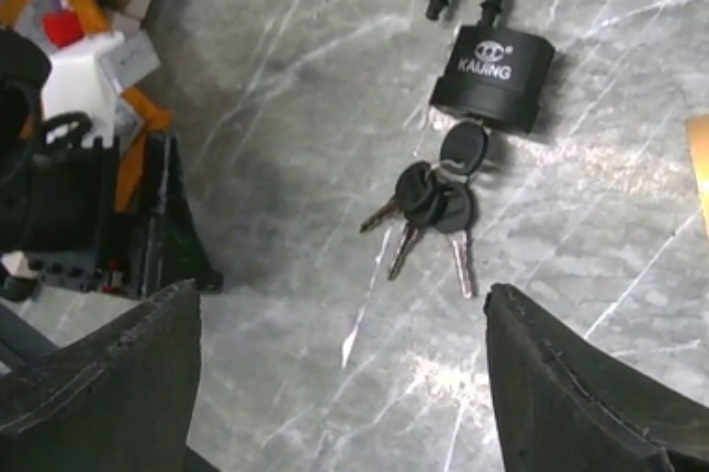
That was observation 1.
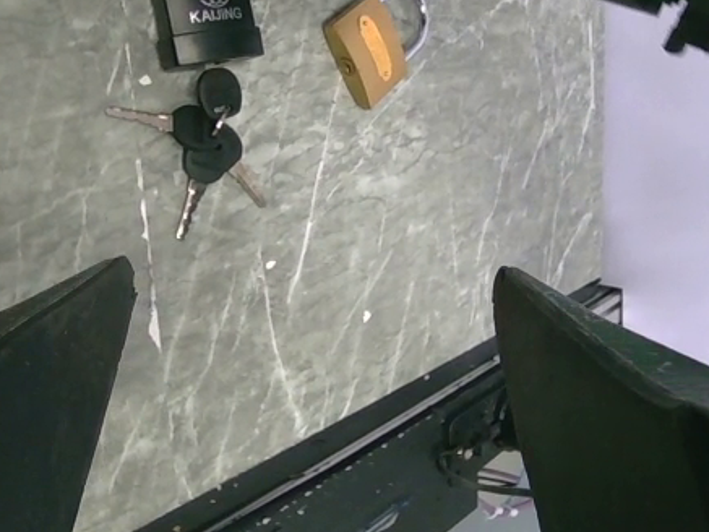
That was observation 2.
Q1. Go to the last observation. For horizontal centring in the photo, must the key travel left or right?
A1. right

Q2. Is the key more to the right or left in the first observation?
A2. right

